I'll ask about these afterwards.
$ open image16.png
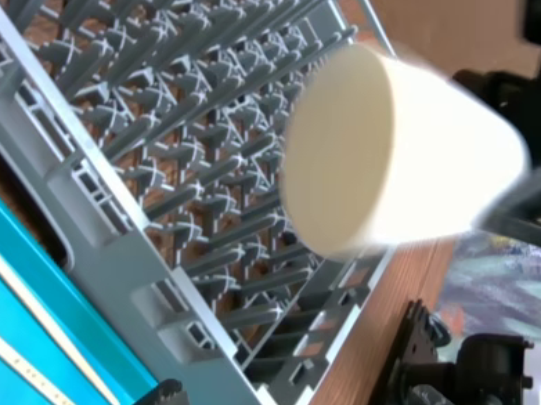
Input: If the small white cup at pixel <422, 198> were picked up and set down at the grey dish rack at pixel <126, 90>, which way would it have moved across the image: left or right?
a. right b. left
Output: b. left
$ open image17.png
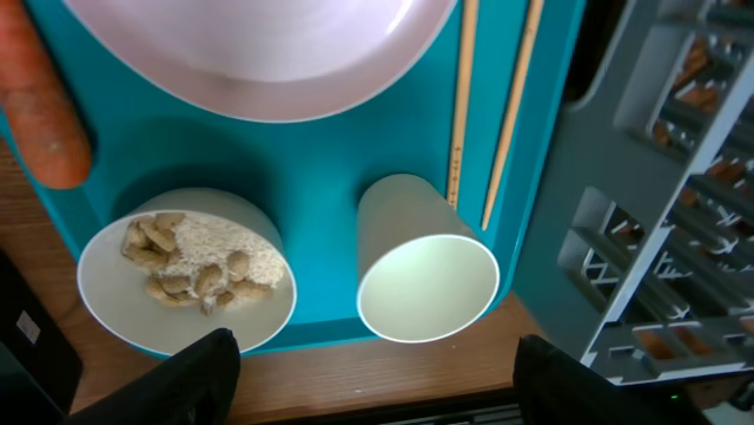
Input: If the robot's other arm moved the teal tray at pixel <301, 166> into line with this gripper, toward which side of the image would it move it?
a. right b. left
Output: a. right
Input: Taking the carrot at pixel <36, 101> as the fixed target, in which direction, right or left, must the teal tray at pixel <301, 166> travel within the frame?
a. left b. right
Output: a. left
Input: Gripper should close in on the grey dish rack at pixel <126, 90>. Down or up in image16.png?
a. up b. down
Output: a. up
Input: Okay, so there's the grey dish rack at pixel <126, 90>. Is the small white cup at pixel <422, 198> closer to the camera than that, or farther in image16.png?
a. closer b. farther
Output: a. closer
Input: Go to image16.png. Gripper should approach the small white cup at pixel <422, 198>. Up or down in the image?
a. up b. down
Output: a. up
